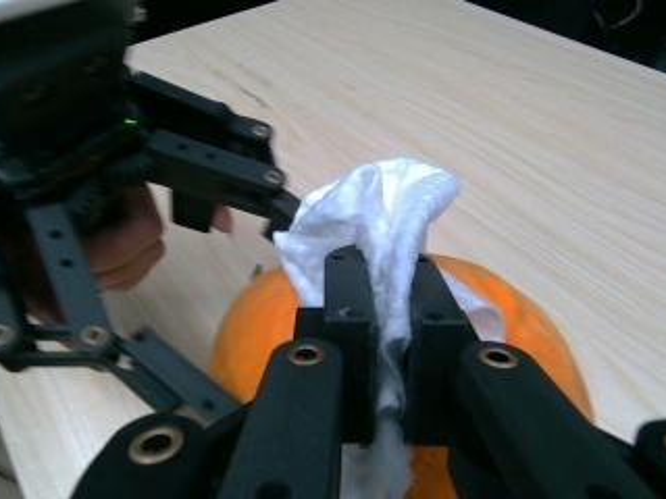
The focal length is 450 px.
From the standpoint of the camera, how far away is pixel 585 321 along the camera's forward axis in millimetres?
254

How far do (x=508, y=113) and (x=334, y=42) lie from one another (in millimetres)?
206

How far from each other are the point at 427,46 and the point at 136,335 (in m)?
0.455

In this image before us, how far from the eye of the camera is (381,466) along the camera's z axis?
0.080 meters

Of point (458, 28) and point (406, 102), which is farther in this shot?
point (458, 28)

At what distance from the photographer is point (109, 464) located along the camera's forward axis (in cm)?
5.0

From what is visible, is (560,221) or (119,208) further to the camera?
(560,221)

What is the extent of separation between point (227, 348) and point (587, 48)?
1.731ft

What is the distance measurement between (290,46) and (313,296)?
439 mm

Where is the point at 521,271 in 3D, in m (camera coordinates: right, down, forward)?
(0.116, 0.013, 0.278)

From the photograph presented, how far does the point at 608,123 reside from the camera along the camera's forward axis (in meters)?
0.386

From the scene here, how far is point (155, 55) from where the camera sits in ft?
1.532

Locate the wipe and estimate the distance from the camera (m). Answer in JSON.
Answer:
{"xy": [377, 223], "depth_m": 0.094}

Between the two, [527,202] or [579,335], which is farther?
[527,202]

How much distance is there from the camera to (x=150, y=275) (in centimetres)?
27.5

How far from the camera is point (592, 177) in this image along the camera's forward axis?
33.7 centimetres

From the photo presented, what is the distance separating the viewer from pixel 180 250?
289 millimetres

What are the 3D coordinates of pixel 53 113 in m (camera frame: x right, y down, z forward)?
(-0.079, -0.039, 0.127)
